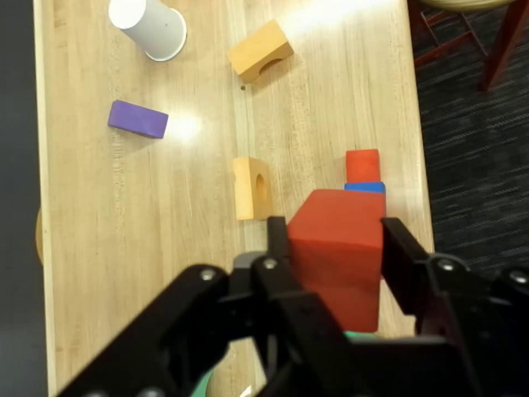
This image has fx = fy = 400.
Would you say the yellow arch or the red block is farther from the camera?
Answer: The yellow arch
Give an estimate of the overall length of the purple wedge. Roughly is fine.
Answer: Around 81 mm
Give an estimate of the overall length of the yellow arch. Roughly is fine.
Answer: Around 77 mm
